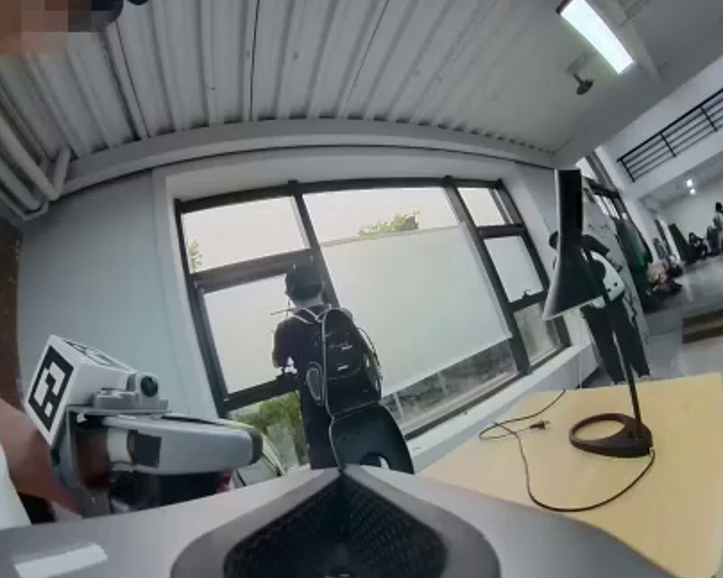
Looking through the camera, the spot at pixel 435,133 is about 2.5m away.
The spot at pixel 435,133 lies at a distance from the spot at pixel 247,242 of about 2.0m.
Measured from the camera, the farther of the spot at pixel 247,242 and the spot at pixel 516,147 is the spot at pixel 516,147.
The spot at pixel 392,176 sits 2.6m from the camera.
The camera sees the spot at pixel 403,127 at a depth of 2.3m.
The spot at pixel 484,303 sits 2.5m from the camera.
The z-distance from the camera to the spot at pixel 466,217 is 2.8m.
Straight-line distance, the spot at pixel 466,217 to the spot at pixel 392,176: 0.9m.
